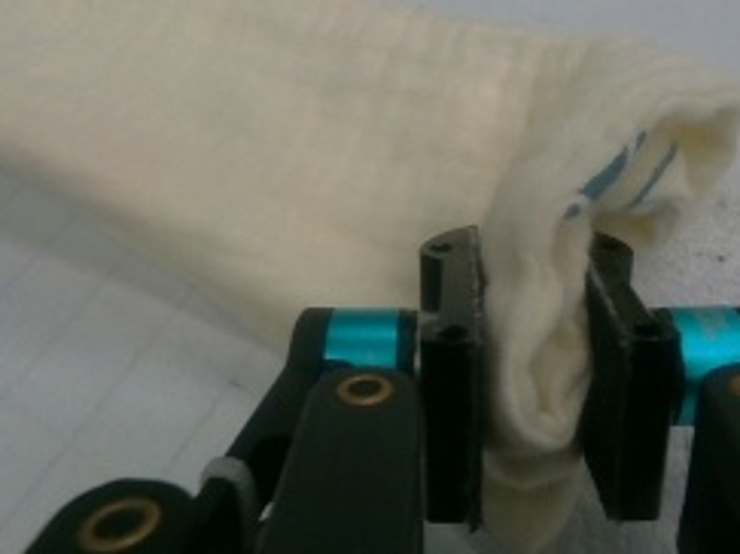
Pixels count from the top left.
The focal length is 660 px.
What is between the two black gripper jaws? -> A bunched part of the cream cloth
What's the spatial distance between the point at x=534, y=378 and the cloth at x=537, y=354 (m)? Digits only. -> 0.003
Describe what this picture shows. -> A black robotic gripper with shiny blue-green parts pinches a folded cream cloth with blue markings above a pale surface.
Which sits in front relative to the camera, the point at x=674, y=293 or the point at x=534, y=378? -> point at x=534, y=378
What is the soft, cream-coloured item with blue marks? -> A piece of cloth
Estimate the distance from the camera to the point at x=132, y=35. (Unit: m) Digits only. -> 0.149
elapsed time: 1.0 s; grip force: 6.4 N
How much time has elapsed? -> 1.0 s
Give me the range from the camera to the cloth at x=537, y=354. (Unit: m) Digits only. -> 0.082
